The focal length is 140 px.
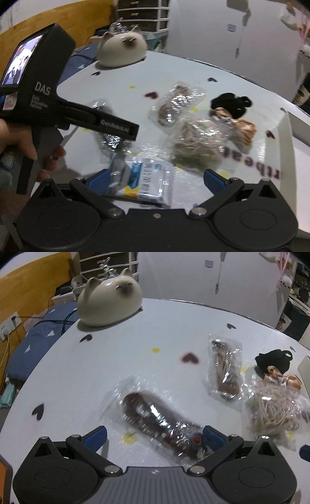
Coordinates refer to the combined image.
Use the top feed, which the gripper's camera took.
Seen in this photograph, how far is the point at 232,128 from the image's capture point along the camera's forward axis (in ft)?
0.747

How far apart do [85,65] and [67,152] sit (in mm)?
684

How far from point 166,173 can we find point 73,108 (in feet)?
0.488

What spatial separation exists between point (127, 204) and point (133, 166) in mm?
56

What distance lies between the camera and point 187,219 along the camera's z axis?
50mm

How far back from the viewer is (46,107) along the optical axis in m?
0.098

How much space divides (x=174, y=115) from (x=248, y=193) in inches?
8.67

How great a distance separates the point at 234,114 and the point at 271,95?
0.303 metres

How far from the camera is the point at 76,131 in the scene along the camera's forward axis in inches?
10.03

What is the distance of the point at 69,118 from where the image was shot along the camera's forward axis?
0.398 feet

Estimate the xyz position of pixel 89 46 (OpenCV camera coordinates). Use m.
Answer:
(-0.465, -0.598, 0.766)

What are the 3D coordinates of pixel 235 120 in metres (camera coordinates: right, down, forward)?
(0.140, -0.025, 0.237)

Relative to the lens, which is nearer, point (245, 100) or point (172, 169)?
point (172, 169)

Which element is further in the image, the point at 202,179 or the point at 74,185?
the point at 202,179

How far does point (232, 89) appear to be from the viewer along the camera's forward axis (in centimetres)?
36.8

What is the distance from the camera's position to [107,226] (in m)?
0.044

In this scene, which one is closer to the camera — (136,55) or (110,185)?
(110,185)

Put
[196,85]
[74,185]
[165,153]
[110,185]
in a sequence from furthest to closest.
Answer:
1. [196,85]
2. [165,153]
3. [110,185]
4. [74,185]

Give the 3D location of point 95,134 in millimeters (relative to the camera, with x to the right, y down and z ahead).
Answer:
(-118, -1, 251)

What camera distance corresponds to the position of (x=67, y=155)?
0.219 m

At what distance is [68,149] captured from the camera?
0.746 ft

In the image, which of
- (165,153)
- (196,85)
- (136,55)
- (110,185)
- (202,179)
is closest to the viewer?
(110,185)

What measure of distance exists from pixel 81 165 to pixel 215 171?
0.717 feet
